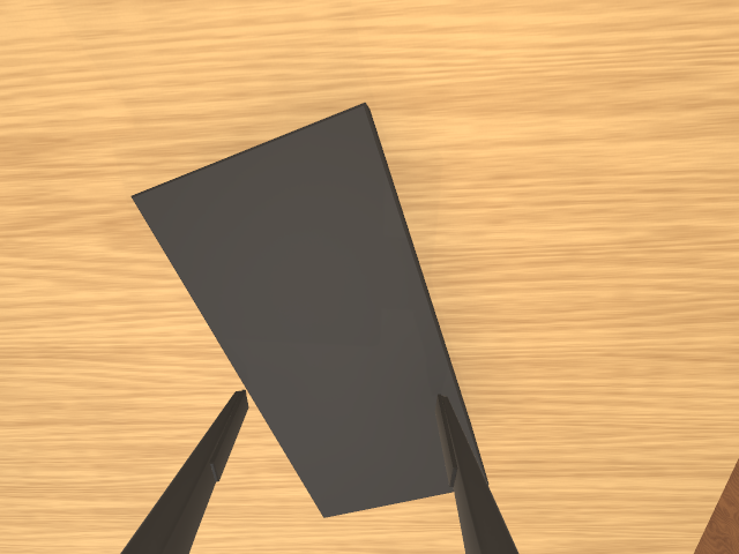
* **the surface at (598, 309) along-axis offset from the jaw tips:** 4.4 centimeters.
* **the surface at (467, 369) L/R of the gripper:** Right.
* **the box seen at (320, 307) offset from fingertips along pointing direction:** 1.1 centimeters.
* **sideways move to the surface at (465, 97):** Right 4.9 centimeters.
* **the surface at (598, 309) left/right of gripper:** Right.
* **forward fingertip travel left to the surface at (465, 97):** 5.4 centimeters.
